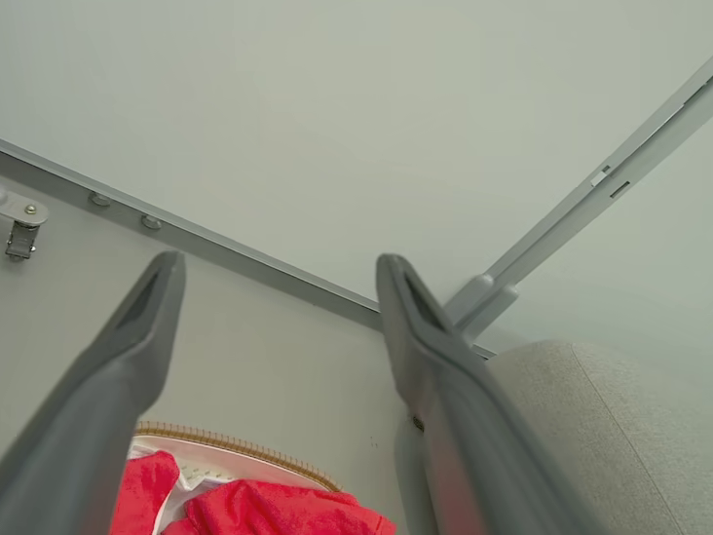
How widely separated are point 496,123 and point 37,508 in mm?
829

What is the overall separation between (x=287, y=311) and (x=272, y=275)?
9.2cm

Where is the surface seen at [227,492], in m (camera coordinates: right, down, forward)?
(-0.135, 0.241, 0.485)

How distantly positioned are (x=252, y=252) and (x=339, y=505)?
0.51 meters

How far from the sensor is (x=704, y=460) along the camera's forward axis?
0.60 m

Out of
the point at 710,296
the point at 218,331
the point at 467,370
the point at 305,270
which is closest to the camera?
the point at 467,370

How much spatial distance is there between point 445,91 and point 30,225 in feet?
2.16

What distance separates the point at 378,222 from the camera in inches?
34.75

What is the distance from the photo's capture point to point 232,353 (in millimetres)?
791

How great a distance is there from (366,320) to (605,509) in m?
0.60

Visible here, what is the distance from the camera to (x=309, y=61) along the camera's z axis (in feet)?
2.29

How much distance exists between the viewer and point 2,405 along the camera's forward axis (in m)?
0.50

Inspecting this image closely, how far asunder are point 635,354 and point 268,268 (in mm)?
863

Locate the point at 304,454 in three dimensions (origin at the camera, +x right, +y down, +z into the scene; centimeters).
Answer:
(-7.9, 29.2, 73.3)

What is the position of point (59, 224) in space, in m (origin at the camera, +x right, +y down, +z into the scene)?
(-0.512, -0.076, 0.752)

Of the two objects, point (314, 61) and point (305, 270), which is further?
point (305, 270)

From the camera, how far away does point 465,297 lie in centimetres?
101.4

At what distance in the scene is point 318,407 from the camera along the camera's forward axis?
82.4cm

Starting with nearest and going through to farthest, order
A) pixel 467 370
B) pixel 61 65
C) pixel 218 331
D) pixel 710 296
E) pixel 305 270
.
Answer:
1. pixel 467 370
2. pixel 61 65
3. pixel 218 331
4. pixel 305 270
5. pixel 710 296

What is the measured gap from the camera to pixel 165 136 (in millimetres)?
728

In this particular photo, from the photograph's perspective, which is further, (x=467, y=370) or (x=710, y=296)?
(x=710, y=296)

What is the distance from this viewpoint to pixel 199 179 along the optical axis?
2.568 feet

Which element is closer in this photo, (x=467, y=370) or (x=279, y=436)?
(x=467, y=370)
